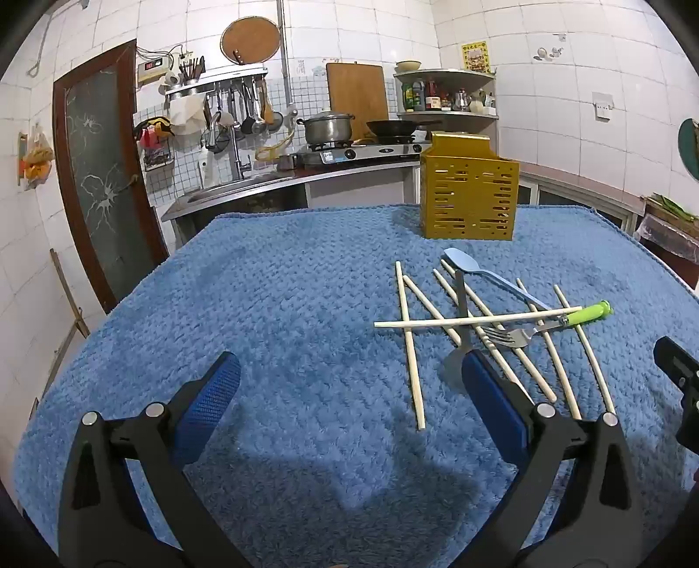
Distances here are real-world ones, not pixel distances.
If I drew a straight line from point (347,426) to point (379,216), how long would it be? Somewhere around 42.3 cm.
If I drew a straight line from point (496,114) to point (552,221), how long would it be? Somewhere around 159.3 cm.
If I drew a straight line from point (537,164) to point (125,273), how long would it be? Somewhere around 284.4 cm.
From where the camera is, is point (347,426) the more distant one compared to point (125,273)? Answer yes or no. no
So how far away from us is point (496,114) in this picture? 146.9 cm, roughly.
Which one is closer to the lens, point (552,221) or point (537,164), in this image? Point (552,221) is nearer the lens.
